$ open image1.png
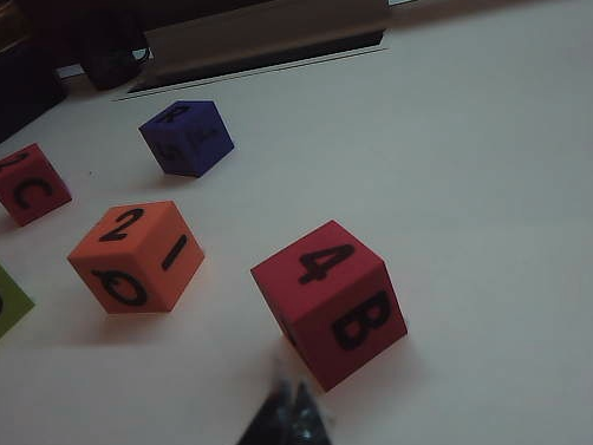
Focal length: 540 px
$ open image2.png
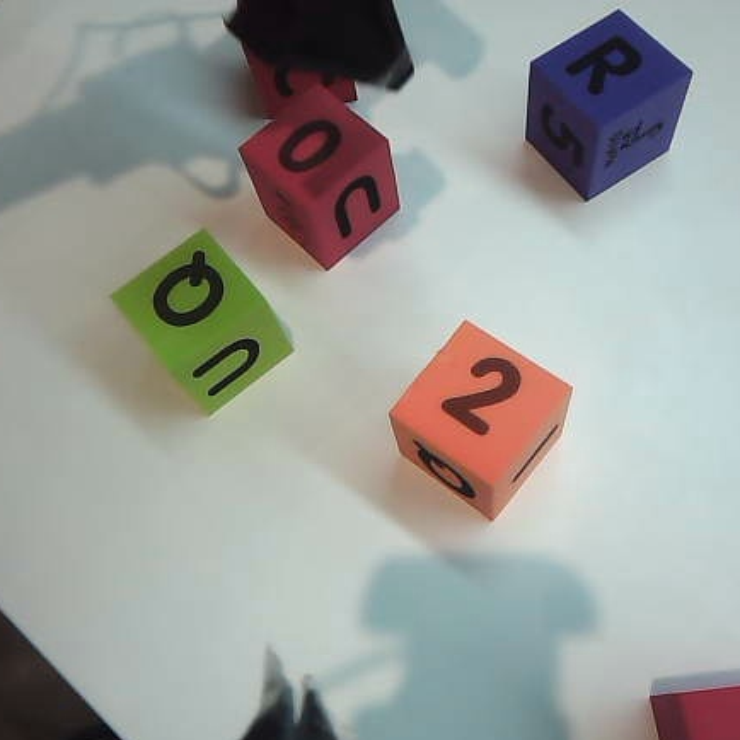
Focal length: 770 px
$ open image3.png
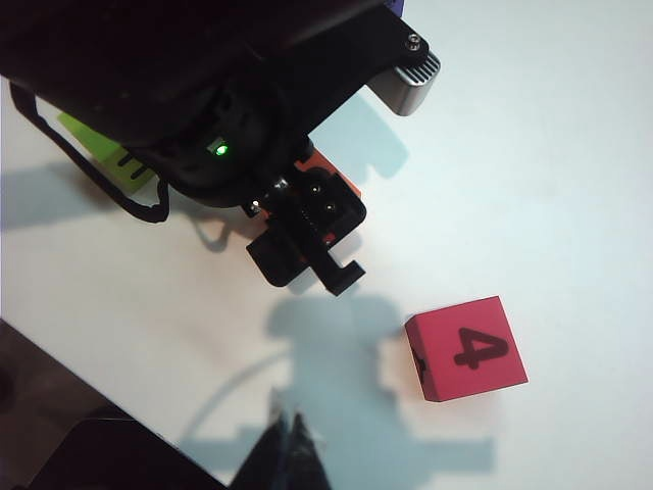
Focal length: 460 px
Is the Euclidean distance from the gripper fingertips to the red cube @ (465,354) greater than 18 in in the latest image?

no

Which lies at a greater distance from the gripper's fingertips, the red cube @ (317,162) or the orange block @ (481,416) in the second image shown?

red cube

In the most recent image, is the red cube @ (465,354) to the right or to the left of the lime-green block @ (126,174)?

right

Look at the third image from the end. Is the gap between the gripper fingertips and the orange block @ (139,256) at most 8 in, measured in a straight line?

no

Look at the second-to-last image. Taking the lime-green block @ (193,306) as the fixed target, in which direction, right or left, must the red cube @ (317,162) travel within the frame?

left

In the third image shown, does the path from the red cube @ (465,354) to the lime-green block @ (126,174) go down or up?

up

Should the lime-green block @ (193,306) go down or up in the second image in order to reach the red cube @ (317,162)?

up

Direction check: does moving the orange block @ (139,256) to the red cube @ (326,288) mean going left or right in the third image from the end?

right

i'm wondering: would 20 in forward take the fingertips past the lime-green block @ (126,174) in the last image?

yes

